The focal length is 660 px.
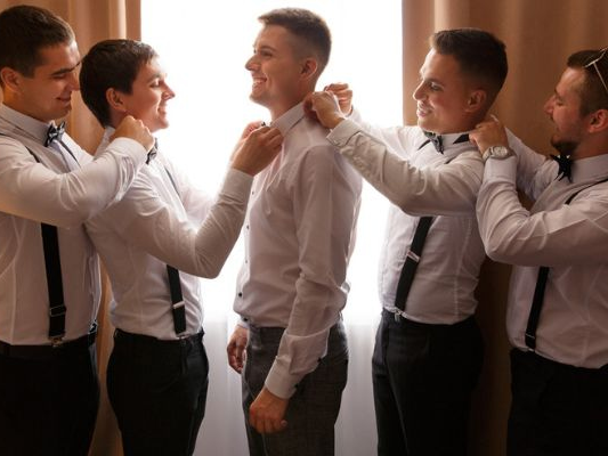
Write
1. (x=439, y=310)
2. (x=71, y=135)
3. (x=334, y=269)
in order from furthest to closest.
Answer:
(x=71, y=135)
(x=439, y=310)
(x=334, y=269)

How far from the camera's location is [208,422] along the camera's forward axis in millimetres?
2716

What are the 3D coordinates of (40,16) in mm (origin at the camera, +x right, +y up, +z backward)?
(-778, 625, -1911)

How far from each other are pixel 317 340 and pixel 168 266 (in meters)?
0.52

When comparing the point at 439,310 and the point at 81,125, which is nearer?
the point at 439,310

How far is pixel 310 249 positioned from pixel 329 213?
107 millimetres

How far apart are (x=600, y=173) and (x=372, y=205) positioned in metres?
0.94

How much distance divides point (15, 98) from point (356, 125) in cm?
101

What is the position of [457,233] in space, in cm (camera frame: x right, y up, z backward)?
(49, -2, -212)

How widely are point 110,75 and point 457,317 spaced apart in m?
1.34

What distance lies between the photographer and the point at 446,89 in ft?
7.02

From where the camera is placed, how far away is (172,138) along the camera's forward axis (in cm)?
265

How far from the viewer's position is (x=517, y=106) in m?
2.54

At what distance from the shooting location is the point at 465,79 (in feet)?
6.97

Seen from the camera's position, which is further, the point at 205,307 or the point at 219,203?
the point at 205,307

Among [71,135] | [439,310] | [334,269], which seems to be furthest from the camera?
[71,135]

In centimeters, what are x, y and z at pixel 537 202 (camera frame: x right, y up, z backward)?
(73, 8, -208)

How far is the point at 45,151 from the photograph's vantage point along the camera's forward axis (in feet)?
6.40

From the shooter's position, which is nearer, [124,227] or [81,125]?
[124,227]

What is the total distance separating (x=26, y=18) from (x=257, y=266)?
990mm

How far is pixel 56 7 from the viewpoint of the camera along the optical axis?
256 centimetres

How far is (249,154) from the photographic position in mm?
1859

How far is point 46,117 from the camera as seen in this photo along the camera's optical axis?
6.46 ft
